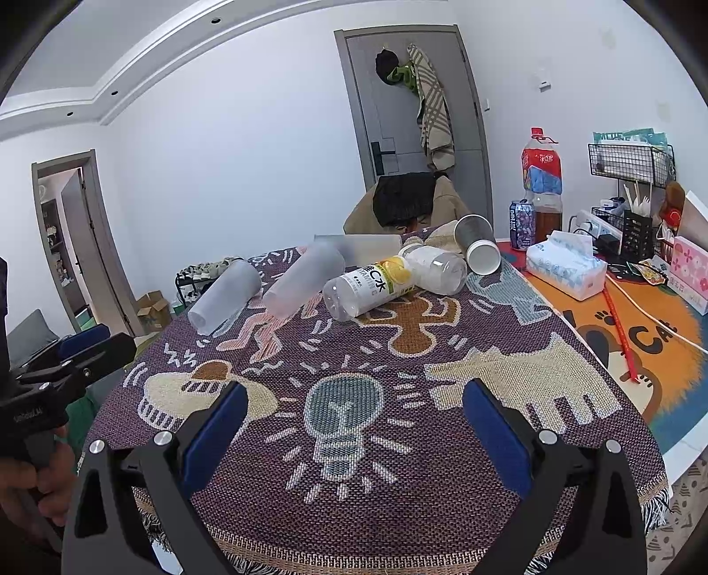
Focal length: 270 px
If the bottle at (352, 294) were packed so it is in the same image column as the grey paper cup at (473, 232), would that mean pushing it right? yes
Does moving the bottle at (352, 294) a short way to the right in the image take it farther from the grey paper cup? no
